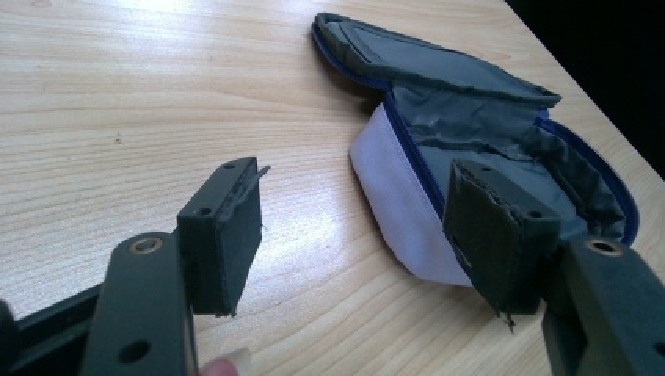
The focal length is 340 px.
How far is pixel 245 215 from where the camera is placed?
0.089 metres

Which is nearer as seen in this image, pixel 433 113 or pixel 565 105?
pixel 433 113

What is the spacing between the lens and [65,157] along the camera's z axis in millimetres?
139

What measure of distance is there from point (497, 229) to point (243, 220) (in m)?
0.063

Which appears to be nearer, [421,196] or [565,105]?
[421,196]

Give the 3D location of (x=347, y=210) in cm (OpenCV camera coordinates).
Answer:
(0.9, 1.3, 19.0)

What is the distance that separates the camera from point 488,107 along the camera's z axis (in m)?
0.266

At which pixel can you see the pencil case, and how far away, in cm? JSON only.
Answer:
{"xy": [479, 148], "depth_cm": 27.1}

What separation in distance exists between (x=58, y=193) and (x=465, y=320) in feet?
0.663

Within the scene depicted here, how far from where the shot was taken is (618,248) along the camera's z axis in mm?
69

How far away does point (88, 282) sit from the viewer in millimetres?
121

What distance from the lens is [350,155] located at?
0.687 feet

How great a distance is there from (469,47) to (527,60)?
0.134m

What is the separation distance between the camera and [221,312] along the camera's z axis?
80mm

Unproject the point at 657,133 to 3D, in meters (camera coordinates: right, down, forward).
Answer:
(0.496, -0.081, 0.512)

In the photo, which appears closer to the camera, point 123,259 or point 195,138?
point 123,259

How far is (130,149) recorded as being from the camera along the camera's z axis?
153 mm

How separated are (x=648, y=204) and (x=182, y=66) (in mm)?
507
